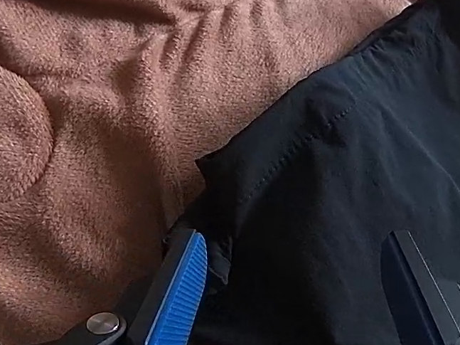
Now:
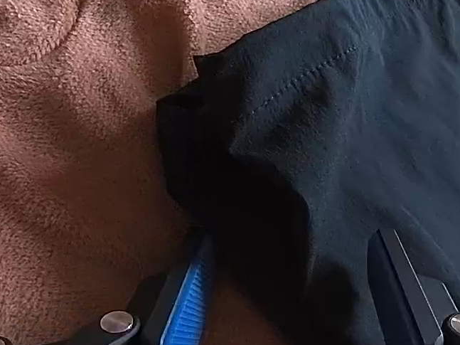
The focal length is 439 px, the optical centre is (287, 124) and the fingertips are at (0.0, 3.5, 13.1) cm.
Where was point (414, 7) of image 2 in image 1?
[414, 61]
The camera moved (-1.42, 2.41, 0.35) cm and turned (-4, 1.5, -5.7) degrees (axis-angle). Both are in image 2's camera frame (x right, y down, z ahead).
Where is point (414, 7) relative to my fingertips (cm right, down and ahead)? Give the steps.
In image 1: (414, 61)
Lens distortion: too large to triangulate
Depth ~ 20.1 cm
Right of the camera ~ 6.2 cm
Down from the camera ~ -5.7 cm
Offset = (right, down, depth) - fingertips = (6.2, -5.7, 20.1) - (0.0, 3.5, 13.1) = (6.2, -9.2, 7.0) cm
Between the fingers? no
